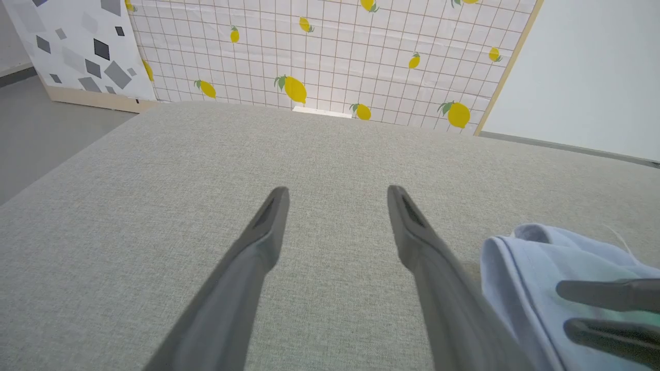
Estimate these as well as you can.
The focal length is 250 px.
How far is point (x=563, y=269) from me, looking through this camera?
Its depth is about 160 millimetres.
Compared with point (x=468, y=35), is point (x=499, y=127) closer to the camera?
no
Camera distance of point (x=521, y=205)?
I'd say 272 millimetres.
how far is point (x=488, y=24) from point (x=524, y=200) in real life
The distance is about 669 millimetres.
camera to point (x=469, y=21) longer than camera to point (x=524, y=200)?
yes
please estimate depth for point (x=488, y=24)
Approximately 703 millimetres.
